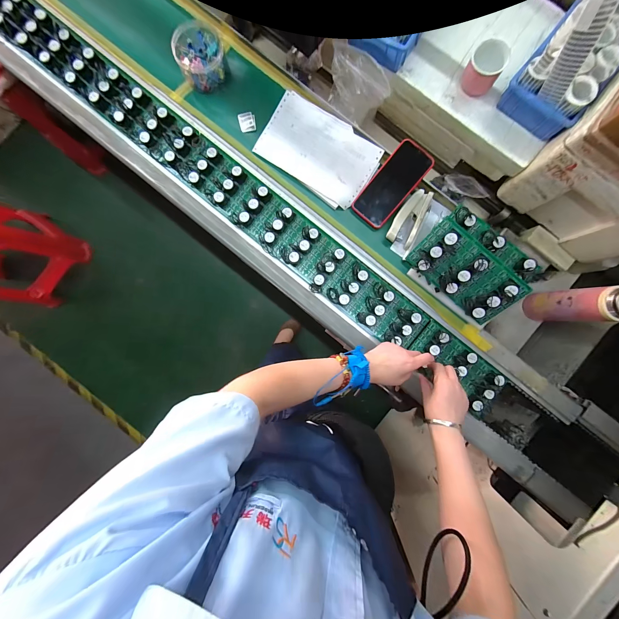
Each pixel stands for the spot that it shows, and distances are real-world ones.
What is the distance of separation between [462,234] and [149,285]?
54.49 inches

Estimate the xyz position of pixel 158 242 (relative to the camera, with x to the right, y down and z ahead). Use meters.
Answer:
(-0.770, -0.344, 1.362)

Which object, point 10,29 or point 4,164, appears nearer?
point 10,29

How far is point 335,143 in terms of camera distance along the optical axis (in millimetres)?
553

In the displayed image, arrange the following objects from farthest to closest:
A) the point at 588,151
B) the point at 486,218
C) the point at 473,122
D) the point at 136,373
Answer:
1. the point at 136,373
2. the point at 486,218
3. the point at 473,122
4. the point at 588,151

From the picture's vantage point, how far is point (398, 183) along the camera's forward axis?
1.729 feet

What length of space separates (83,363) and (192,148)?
4.284ft

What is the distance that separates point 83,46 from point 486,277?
3.128 feet

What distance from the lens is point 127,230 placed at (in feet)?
4.705

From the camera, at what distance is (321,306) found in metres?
0.566

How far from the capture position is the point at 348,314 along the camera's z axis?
22.39 inches

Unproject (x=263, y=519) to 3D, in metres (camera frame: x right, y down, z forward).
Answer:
(-0.035, 0.159, 0.201)

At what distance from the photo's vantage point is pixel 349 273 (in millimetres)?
566

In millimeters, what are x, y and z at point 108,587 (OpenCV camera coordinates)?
(-96, 133, 127)

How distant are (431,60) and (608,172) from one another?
0.371 metres

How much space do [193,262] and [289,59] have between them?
1.009 m

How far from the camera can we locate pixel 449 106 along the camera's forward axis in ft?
1.698

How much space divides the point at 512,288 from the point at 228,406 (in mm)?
495

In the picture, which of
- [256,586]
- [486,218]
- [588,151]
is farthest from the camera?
[486,218]

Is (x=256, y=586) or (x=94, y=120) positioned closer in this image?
(x=256, y=586)

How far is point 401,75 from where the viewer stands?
52.5 centimetres

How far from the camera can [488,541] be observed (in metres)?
0.339

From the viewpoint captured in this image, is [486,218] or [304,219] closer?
[304,219]
